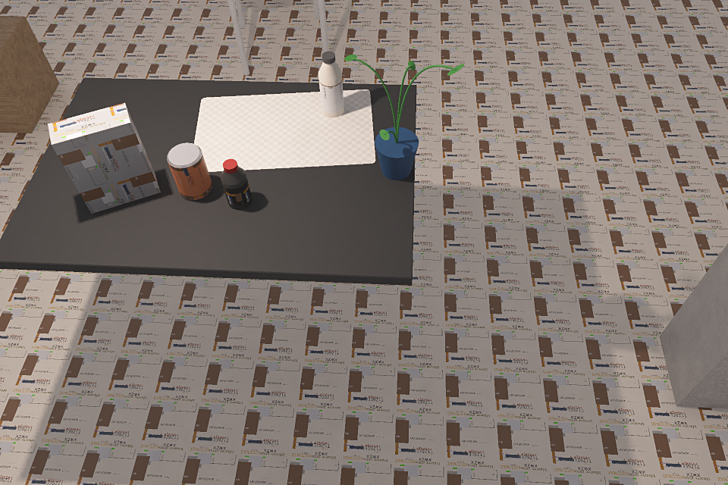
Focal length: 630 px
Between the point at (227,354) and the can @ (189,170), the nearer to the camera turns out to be the can @ (189,170).
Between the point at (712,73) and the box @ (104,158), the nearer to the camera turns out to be the box @ (104,158).
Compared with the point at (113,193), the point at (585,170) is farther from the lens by one hundred seventeen centimetres.
